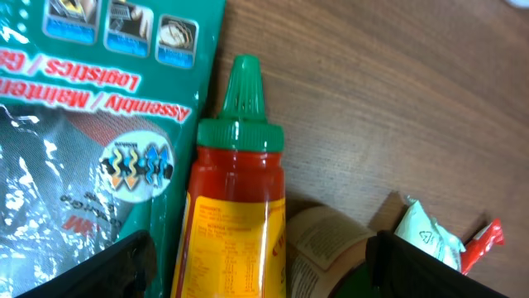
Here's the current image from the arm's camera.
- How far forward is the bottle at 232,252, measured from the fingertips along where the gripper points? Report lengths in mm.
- 9 millimeters.
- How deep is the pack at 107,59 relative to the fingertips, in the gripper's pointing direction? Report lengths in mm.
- 34 millimeters.
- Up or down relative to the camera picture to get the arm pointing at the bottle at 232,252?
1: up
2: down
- 2
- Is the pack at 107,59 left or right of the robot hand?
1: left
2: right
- 1
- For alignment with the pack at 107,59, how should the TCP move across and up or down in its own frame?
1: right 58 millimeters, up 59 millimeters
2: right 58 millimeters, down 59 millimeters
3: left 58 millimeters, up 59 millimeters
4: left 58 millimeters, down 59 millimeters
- 3
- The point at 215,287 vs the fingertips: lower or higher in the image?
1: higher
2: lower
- 2
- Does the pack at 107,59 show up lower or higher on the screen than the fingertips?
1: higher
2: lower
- 1
